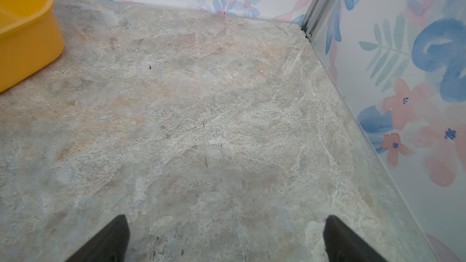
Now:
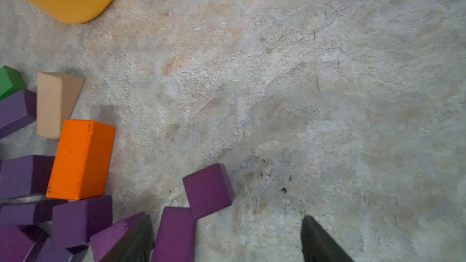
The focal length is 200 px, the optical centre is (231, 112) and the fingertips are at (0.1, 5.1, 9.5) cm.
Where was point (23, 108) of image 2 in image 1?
out of view
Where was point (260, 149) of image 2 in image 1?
[155, 226]
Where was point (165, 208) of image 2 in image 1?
out of view
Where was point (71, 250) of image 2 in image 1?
out of view
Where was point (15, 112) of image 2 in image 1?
out of view
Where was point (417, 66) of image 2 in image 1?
[271, 146]
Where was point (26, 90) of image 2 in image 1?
out of view
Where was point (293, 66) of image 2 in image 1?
[187, 149]
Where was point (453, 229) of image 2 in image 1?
out of view
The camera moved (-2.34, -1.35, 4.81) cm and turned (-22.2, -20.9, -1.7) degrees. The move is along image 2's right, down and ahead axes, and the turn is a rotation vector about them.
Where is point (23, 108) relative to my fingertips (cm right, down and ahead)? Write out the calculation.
Match in image 1: out of view, so can't triangulate
Depth ≈ 20.0 cm
Right of the camera = (x − centre x) × depth ÷ focal length = (23 − 231) × 20.0 ÷ 200 = -20.8 cm
Down from the camera = (y − centre y) × depth ÷ focal length = (108 − 112) × 20.0 ÷ 200 = -0.4 cm
Offset = (right, down, depth) − fingertips = (-20.8, -0.4, 20.0) − (0.1, 5.1, 9.5) = (-20.9, -5.5, 10.5) cm
Would the fingertips close on that exact spot? no
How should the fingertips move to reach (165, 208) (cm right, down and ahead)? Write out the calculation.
Match in image 1: out of view, so can't triangulate
Depth ≈ 17.2 cm
Right of the camera ≈ -5.6 cm
Down from the camera ≈ 7.7 cm
Offset = (right, down, depth) − fingertips = (-5.6, 7.7, 17.2) − (0.1, 5.1, 9.5) = (-5.7, 2.6, 7.7) cm
Would the fingertips close on that exact spot? no
